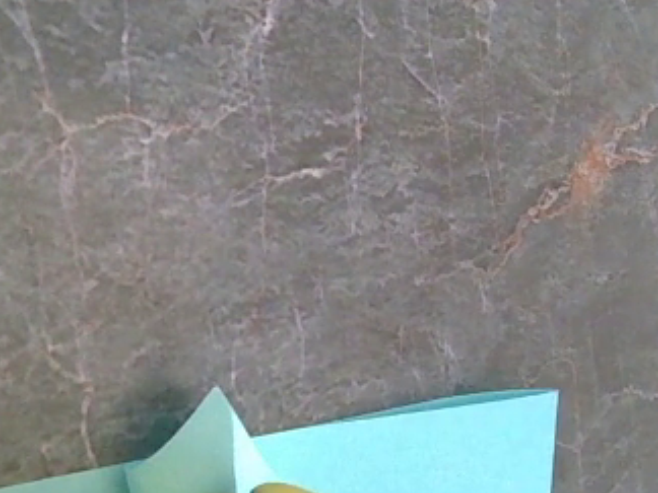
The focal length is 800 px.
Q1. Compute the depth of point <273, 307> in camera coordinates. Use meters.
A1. About 0.098 meters from the camera.

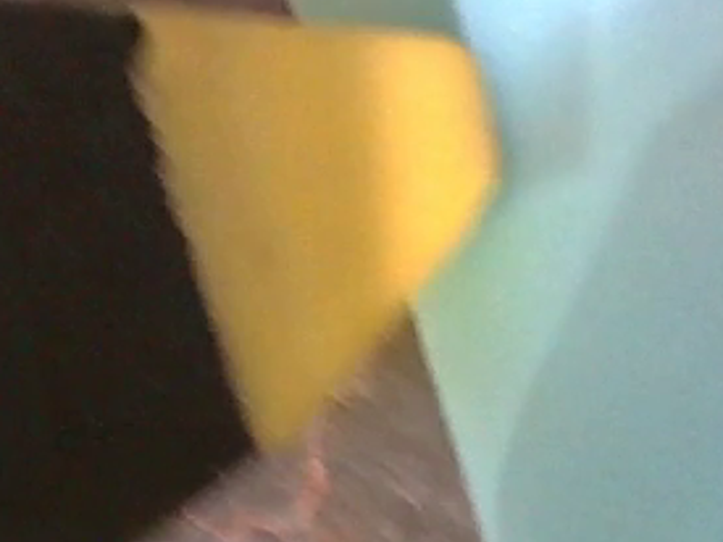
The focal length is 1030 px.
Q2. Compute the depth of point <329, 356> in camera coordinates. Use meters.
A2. About 0.084 meters from the camera.

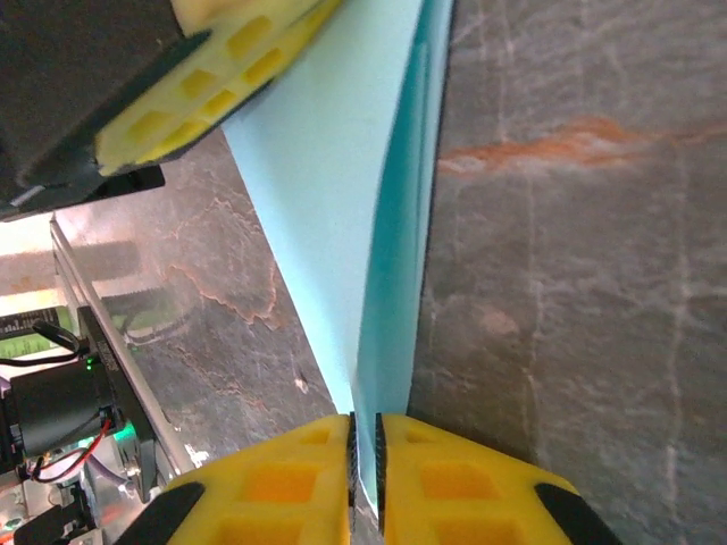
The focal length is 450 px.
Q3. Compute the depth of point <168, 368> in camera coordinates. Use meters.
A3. About 0.237 meters from the camera.

